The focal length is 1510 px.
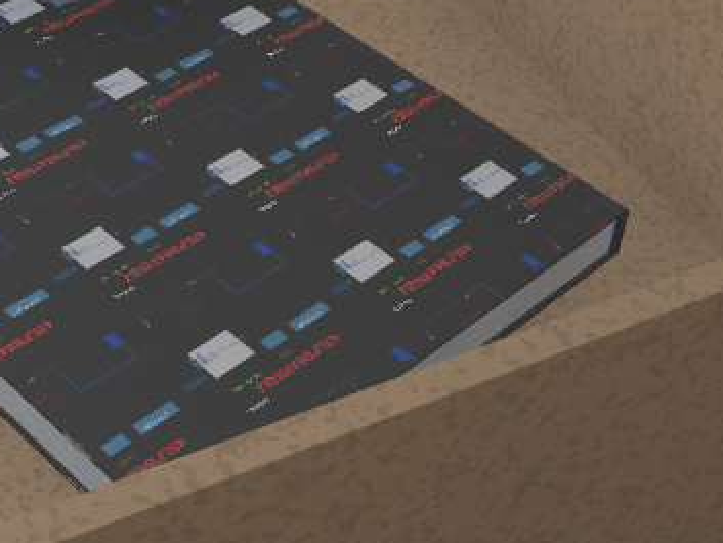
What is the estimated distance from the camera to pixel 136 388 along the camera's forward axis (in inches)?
14.43

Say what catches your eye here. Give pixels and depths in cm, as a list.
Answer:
- book (136, 195): 41.7 cm

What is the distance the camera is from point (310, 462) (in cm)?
23.9

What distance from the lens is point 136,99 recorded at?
448 mm

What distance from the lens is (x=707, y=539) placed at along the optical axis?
33.9cm

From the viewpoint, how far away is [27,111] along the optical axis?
1.442ft

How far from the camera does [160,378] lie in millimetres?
370

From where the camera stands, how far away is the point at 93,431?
35.6 cm

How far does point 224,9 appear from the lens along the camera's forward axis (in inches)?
19.07

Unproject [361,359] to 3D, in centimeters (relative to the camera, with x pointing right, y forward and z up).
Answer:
(0.0, 37.9, -2.2)

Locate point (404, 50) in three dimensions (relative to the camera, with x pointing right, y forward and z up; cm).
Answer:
(1.4, 51.4, 7.5)
